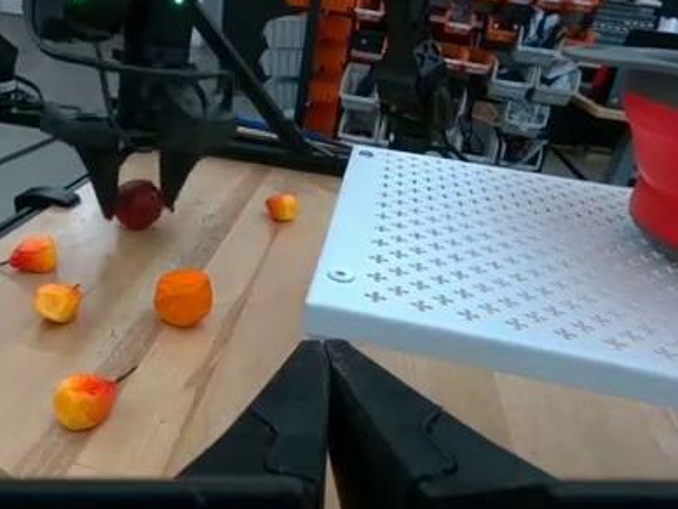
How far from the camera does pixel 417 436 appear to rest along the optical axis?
68mm

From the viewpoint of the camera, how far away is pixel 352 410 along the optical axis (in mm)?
80

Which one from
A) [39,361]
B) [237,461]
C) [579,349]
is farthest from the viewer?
[39,361]

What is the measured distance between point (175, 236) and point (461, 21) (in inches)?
86.25

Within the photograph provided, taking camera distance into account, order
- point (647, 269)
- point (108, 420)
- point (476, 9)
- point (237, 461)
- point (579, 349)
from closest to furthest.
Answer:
1. point (237, 461)
2. point (579, 349)
3. point (647, 269)
4. point (108, 420)
5. point (476, 9)

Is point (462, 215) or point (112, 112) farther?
point (112, 112)

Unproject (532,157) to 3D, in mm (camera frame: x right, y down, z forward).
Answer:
(815, -413, 2535)

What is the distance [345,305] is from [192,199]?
18.52 inches

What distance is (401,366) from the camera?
1.316ft

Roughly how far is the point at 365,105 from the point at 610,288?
2.722m

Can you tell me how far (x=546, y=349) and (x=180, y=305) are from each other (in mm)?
264

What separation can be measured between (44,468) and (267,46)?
10.168 feet

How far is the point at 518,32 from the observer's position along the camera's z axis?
92.30 inches

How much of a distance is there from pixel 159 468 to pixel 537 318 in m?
0.198

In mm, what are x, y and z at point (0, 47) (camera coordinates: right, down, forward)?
(-479, -294, 743)

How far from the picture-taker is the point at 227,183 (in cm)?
68.5

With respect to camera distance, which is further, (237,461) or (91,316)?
(91,316)

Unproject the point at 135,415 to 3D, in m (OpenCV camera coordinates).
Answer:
(-0.117, 0.093, 0.309)

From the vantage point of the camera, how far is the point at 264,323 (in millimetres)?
419

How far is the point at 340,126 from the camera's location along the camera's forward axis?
3.004 meters

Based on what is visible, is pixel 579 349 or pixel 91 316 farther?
pixel 91 316

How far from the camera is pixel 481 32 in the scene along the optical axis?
2.401 metres

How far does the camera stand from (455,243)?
255 millimetres
